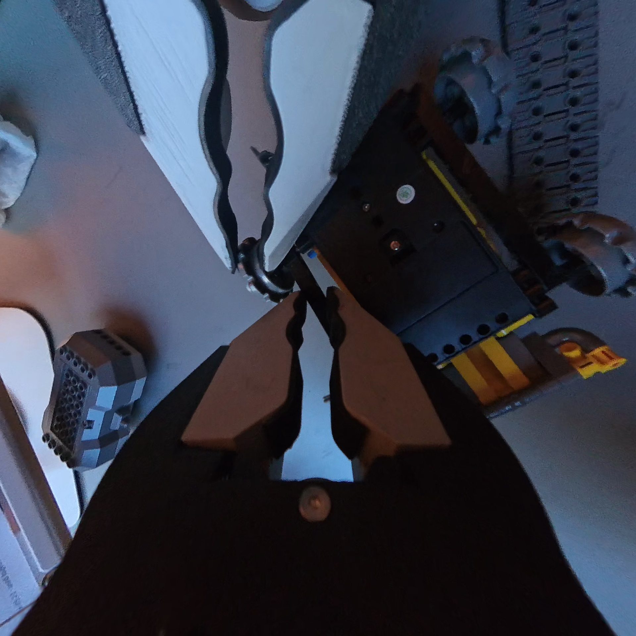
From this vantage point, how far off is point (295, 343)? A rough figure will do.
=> 0.11 m
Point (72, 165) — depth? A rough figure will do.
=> 0.20 m
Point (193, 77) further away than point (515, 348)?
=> no
